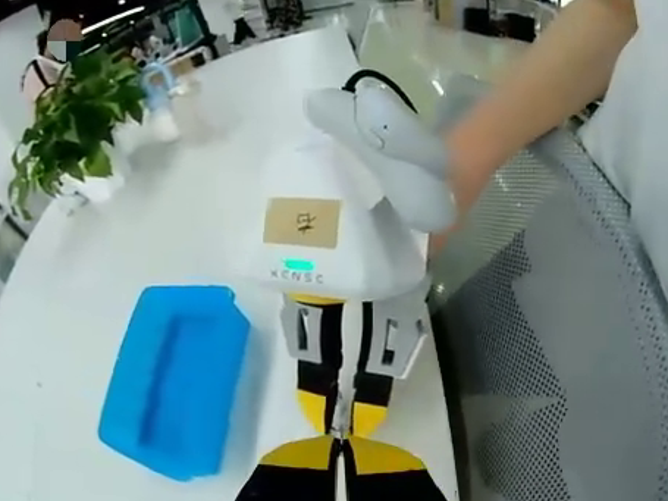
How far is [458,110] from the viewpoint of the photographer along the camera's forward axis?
0.852ft

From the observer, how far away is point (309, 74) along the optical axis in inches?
29.62

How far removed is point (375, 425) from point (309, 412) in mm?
47

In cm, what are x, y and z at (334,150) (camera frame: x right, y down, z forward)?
(0.0, -3.1, 9.4)

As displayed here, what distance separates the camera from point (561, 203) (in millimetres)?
175

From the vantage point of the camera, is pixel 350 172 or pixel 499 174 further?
pixel 499 174

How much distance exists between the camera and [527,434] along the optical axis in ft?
0.563

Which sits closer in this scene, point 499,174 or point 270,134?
point 499,174

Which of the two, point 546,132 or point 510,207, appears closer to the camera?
point 546,132

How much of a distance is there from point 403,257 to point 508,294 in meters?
0.168

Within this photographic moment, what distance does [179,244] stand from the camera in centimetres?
40.4

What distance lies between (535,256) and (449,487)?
18.7 cm

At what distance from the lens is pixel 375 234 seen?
9.3cm

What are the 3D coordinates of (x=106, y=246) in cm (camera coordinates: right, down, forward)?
(-42.4, -2.1, 46.5)

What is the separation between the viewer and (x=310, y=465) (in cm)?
7.5

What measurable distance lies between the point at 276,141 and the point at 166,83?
35.3cm

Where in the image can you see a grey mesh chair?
(561, 388)

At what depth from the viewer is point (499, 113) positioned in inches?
6.70
